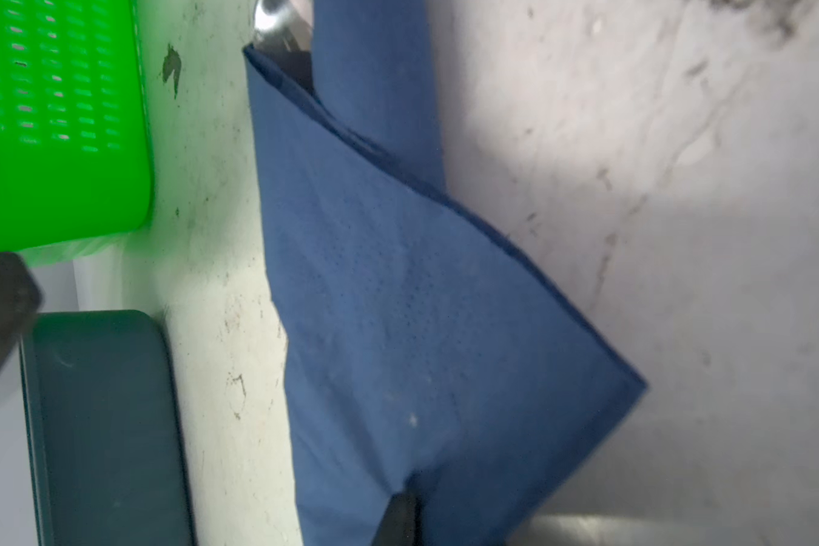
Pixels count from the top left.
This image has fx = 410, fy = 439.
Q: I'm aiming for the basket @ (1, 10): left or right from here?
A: Left
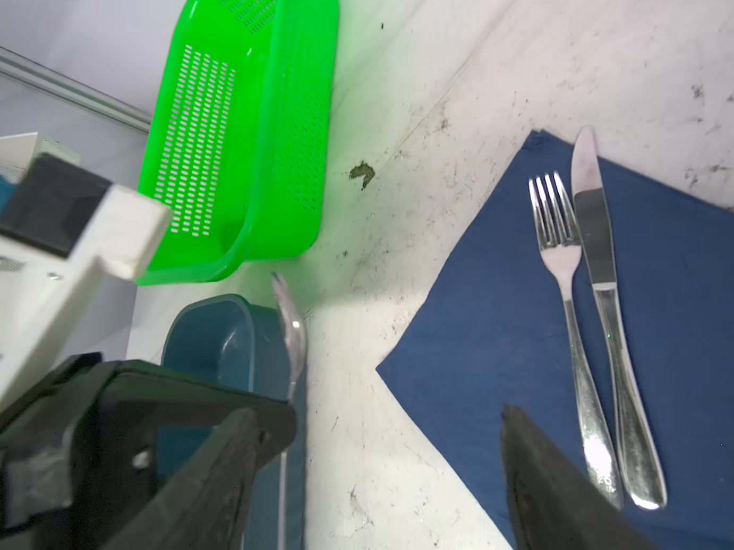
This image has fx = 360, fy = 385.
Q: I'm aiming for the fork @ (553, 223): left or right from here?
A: Right
